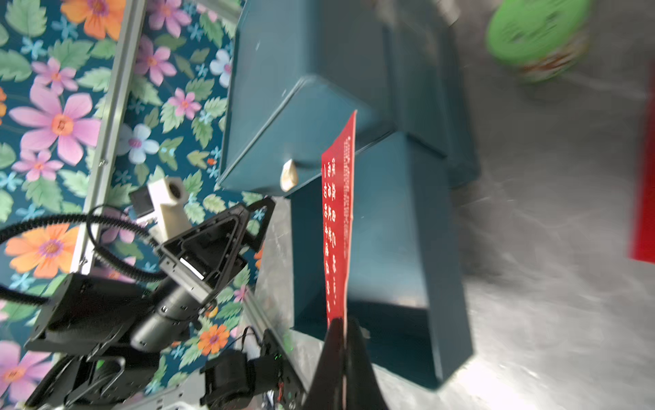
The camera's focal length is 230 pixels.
How much distance separates the camera from the teal cabinet seen at x=319, y=71? Tell me briefly. It may not be in the frame, in which case answer "n/a".
The depth is 12.2 cm.

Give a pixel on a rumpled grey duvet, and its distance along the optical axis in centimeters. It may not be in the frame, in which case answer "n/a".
n/a

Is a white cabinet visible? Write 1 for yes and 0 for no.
0

Is the green-lidded tub or is the surface at x=157, y=146 the farther one from the camera? Tell me briefly. It may not be in the frame, in which case answer "n/a".
The surface at x=157, y=146 is deeper.

What's the range from the camera to the surface at x=193, y=29? Tell me briefly.
I'd say 60.2 cm.

What's the distance from my viewpoint to the surface at x=485, y=250? Tell me briefly.
Its depth is about 23.9 cm.

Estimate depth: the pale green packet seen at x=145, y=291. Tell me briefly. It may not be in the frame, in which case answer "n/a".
n/a

